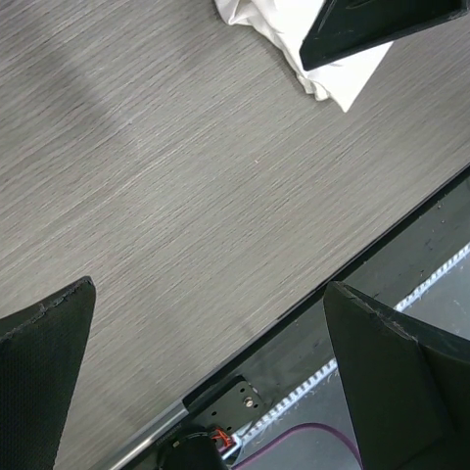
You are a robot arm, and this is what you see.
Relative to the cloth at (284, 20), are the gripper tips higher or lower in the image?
In the image, the gripper tips appear lower than the cloth at (284, 20).
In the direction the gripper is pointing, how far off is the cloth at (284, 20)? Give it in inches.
Approximately 8.2 in.
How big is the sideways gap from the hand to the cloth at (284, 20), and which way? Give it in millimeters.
Roughly 50 mm to the right for the cloth at (284, 20).
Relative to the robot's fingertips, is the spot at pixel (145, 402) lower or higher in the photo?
The spot at pixel (145, 402) is lower in the photo.
